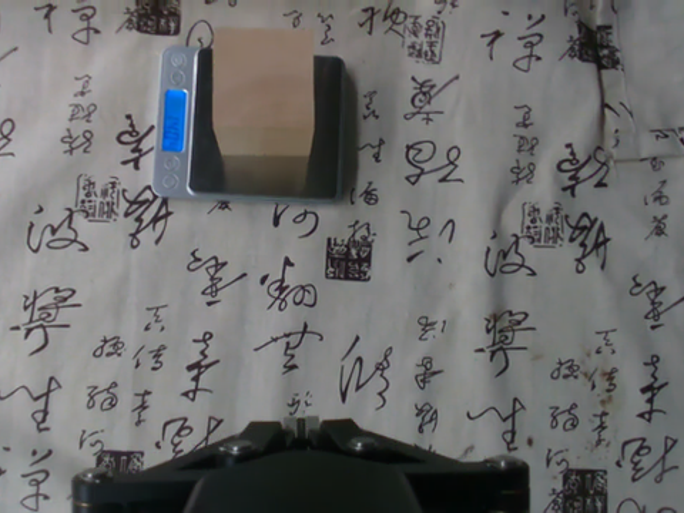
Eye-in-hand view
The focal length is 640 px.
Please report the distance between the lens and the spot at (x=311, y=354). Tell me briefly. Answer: That's 420 mm.
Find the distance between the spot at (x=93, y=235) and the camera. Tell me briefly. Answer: I'd estimate 413 mm.
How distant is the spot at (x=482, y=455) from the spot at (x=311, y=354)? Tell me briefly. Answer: About 129 mm.
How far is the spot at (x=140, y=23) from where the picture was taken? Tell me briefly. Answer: The depth is 432 mm.
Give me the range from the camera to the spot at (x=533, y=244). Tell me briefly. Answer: Depth: 443 mm.
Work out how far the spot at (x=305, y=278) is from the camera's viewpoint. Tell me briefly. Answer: Looks like 425 mm.
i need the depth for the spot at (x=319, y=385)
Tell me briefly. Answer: It's about 419 mm away.
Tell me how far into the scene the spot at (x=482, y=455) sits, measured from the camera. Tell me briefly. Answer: Roughly 425 mm from the viewpoint.
